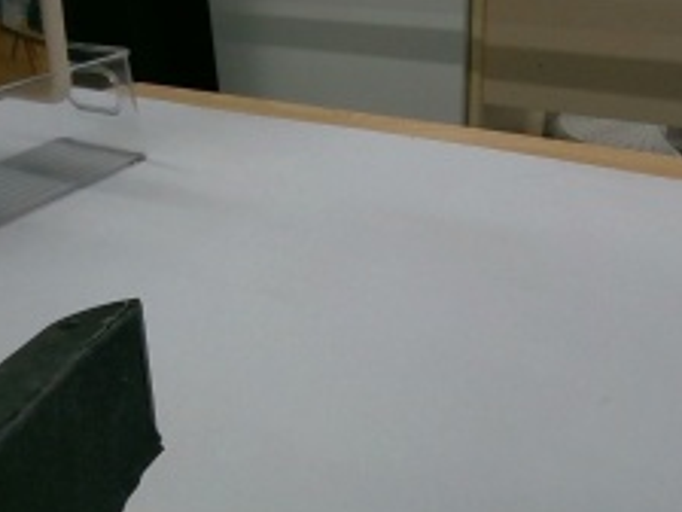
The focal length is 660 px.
distance camera to point column 68, row 504 (m) = 0.075
lens-to-case at column 13, row 4 distance (m) = 0.413
point column 631, row 416 camera depth (m) = 0.226
